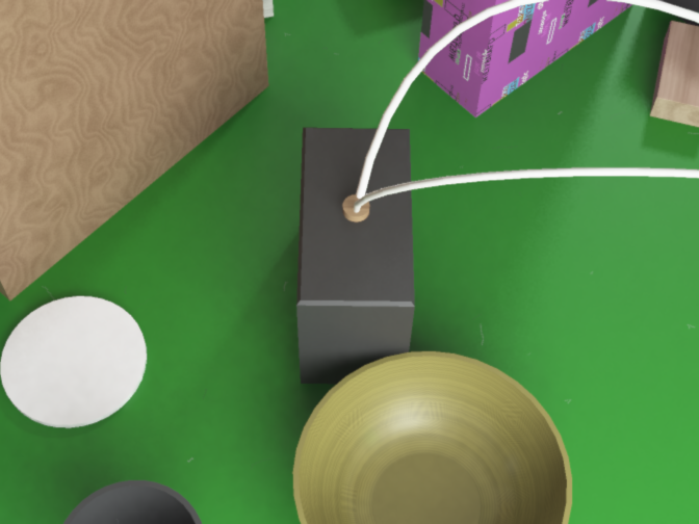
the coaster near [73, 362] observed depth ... 69cm
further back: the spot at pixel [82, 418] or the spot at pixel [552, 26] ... The spot at pixel [552, 26]
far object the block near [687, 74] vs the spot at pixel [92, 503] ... The block near [687, 74]
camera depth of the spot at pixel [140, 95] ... 70cm
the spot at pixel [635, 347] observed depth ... 71cm
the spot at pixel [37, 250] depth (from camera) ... 71cm
